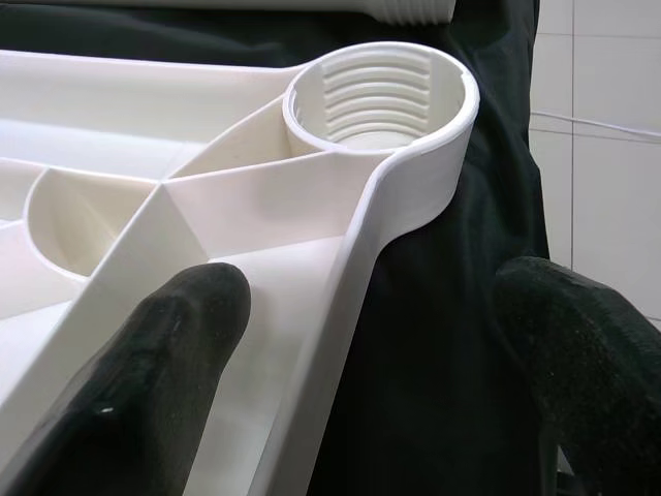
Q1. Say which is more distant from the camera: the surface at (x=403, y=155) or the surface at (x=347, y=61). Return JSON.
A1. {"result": "surface at (x=347, y=61)"}

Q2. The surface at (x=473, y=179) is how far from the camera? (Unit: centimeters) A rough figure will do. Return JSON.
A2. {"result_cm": 15}

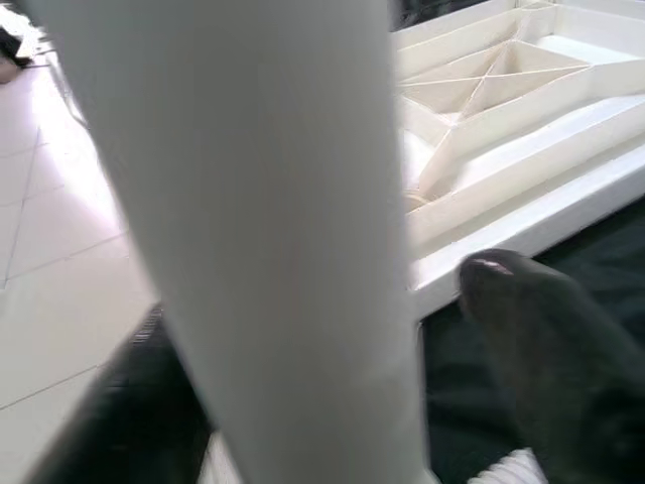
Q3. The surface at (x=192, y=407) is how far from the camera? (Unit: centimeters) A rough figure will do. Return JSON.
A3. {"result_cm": 6}

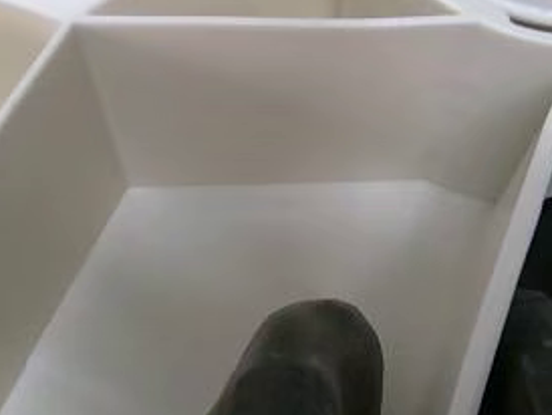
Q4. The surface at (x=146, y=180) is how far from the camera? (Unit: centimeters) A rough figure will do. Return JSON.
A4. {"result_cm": 15}

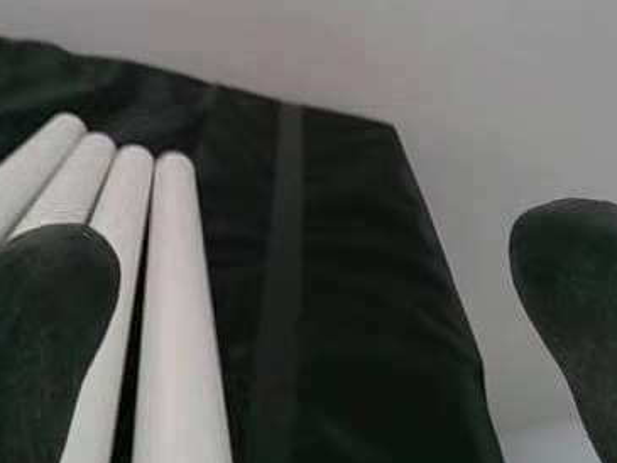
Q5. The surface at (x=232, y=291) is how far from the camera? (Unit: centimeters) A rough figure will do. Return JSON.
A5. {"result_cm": 31}

